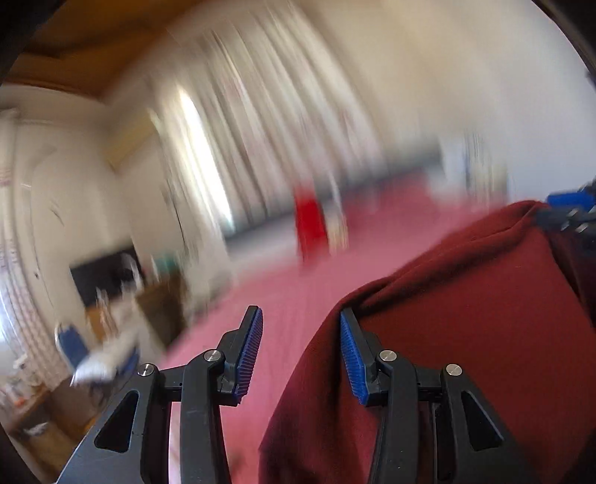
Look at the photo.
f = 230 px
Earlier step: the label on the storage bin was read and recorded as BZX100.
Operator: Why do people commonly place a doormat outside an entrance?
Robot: It allows people to wipe dirt and moisture from their shoes before entering.
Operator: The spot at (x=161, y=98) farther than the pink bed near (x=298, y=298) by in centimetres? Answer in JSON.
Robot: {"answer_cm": 79}
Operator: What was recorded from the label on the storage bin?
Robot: The recorded label was BZX100.
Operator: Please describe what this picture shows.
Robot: A black gripper with blue pads is positioned at a dark red cloth held over a broad pink surface, with a blurred, tilted room and curtains in the background.
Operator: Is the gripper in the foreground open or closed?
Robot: It is open.
